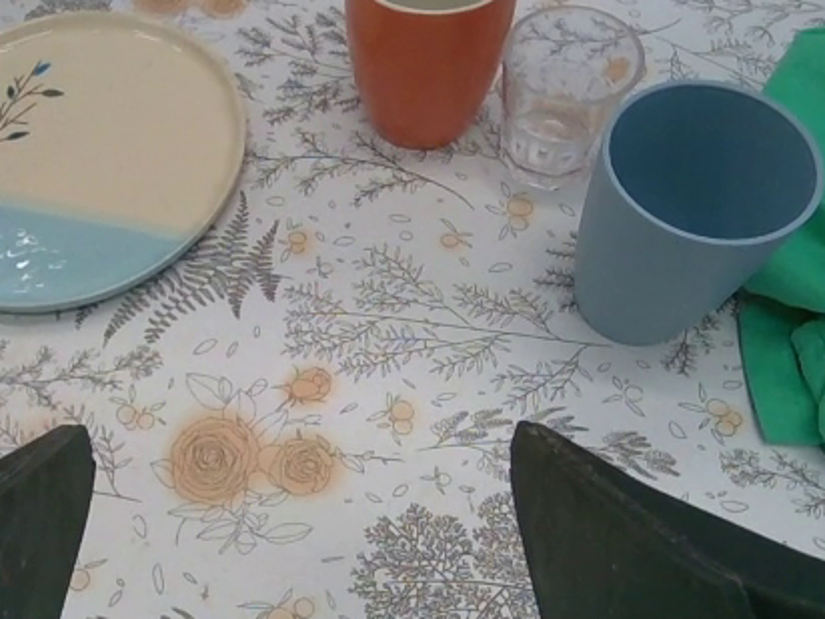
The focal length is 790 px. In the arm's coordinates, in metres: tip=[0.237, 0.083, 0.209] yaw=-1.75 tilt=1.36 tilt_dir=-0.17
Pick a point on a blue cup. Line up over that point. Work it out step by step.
Blue cup: pixel (709, 173)
Where the gripper would land: (341, 615)
Offset right in the image ≈ 0.161 m
Offset up in the image ≈ 0.164 m
Image right, in the arm's axes = (cos(yaw), sin(yaw)) = (cos(-1.75), sin(-1.75)) = (-0.178, -0.984)
Image up, in the arm's axes = (-sin(yaw), cos(yaw)) = (0.984, -0.178)
Move = offset right × image right + offset up × image up = 0.161 × (-0.178, -0.984) + 0.164 × (0.984, -0.178) = (0.133, -0.188) m
Goal = tip + move = (0.237, 0.083) + (0.133, -0.188) = (0.370, -0.105) m
Distance to move = √(0.133² + (-0.188)²) = 0.230 m
Lined up to begin with (within 0.02 m)? 0.230 ≥ 0.02, so no
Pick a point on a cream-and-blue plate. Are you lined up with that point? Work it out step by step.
Cream-and-blue plate: pixel (69, 153)
Where the gripper would land: (341, 615)
Offset right in the image ≈ -0.150 m
Offset up in the image ≈ 0.250 m
Image right, in the arm's axes = (cos(yaw), sin(yaw)) = (cos(-1.75), sin(-1.75)) = (-0.178, -0.984)
Image up, in the arm's axes = (-sin(yaw), cos(yaw)) = (0.984, -0.178)
Move = offset right × image right + offset up × image up = -0.150 × (-0.178, -0.984) + 0.250 × (0.984, -0.178) = (0.273, 0.103) m
Goal = tip + move = (0.237, 0.083) + (0.273, 0.103) = (0.510, 0.186) m
Distance to move = √(0.273² + 0.103²) = 0.292 m
Lined up (within 0.02 m)? 0.292 ≥ 0.02, so no
